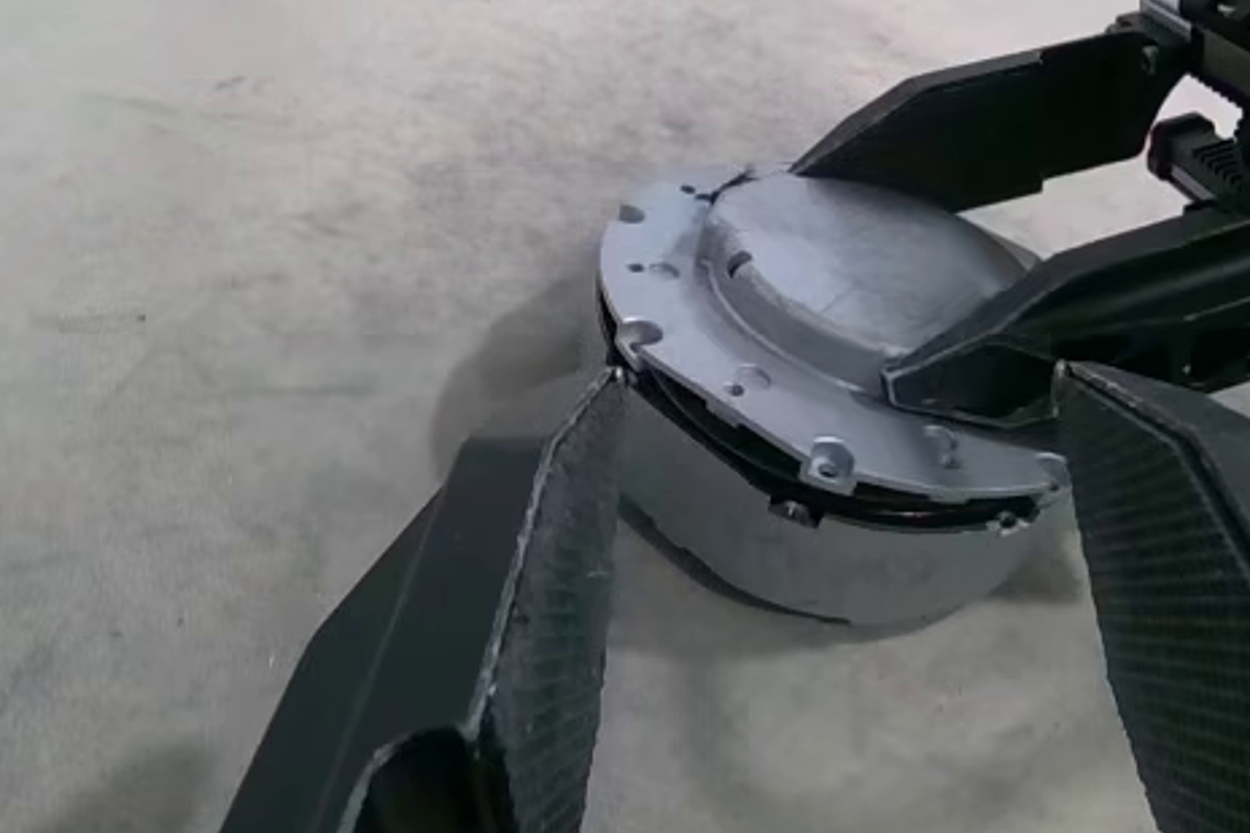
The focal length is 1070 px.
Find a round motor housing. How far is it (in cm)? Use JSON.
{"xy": [763, 292], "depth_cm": 15.3}
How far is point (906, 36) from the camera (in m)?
0.329
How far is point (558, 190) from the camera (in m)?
0.229
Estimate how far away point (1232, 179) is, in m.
0.181
